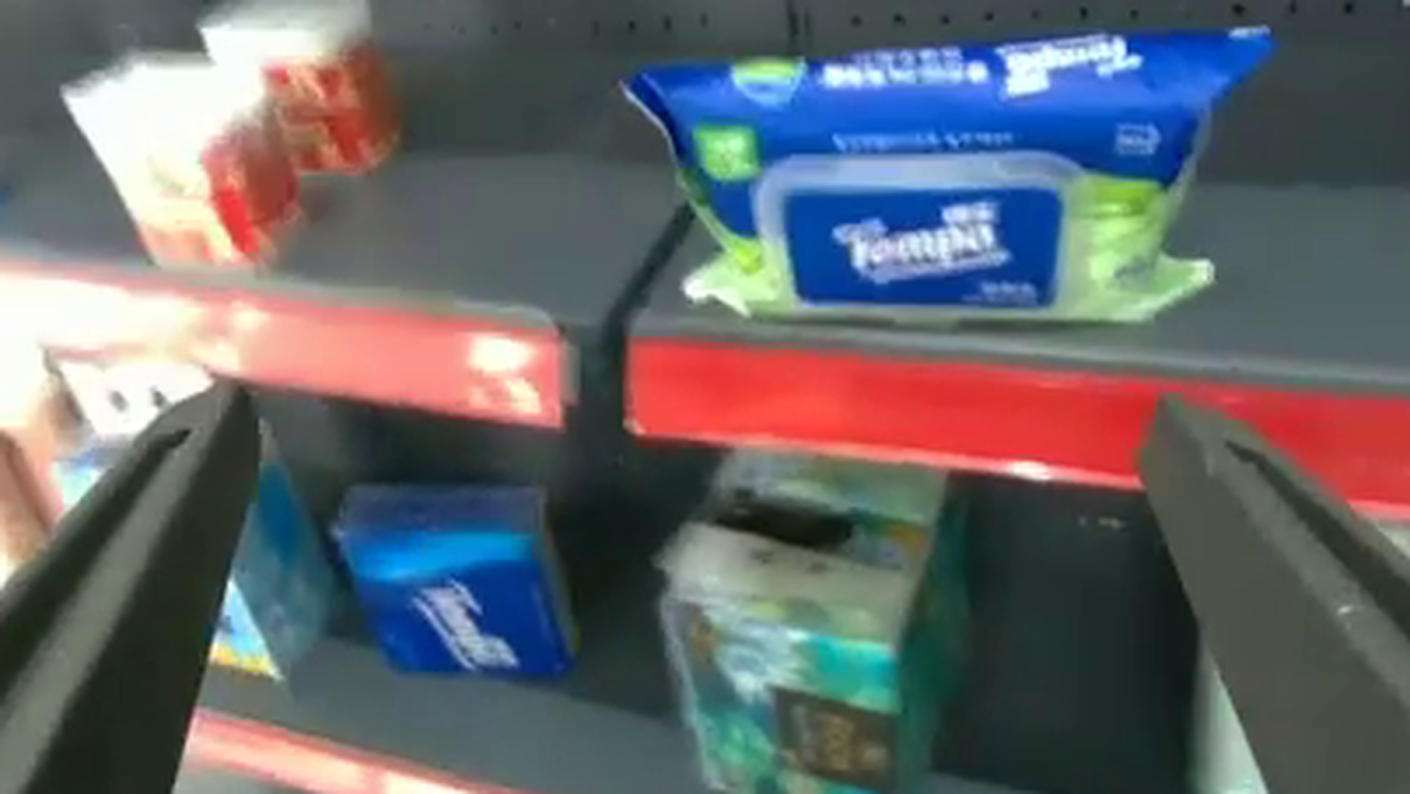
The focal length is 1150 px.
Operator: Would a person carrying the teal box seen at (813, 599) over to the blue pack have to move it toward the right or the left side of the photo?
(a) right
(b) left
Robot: b
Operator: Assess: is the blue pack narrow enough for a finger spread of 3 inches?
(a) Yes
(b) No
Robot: b
